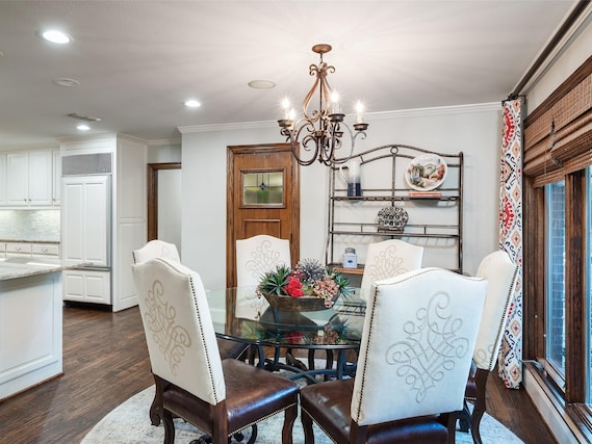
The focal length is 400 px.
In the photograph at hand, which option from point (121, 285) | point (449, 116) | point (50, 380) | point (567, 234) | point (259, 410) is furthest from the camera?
point (121, 285)

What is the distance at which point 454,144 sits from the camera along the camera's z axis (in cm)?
392

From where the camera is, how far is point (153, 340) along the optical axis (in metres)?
1.83

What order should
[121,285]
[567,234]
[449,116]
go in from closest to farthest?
[567,234] < [449,116] < [121,285]

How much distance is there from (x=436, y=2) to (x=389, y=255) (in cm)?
192

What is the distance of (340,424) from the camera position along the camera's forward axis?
5.28 ft

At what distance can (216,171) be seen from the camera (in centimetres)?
477

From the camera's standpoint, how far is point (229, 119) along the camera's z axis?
4.41 metres

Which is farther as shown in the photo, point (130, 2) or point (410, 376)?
point (130, 2)

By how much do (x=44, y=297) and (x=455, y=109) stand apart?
3.98 m

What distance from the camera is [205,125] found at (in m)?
4.71

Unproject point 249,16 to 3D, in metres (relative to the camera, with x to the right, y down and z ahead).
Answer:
(-0.25, -1.10, 2.12)

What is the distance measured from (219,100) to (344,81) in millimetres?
1220

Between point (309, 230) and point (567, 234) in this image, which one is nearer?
point (567, 234)

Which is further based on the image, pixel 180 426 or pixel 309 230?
pixel 309 230

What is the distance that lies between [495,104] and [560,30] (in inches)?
61.5

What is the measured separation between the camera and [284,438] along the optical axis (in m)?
1.84

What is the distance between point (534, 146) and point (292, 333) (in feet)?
7.55

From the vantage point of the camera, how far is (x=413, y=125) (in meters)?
4.04

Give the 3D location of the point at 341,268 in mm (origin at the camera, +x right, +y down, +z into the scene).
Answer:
(462, 474, 4030)

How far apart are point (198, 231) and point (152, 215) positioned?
1.36 m

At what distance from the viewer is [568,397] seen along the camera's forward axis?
2.36m

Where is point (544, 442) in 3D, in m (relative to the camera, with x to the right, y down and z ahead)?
(1.44, 1.27, 2.32)
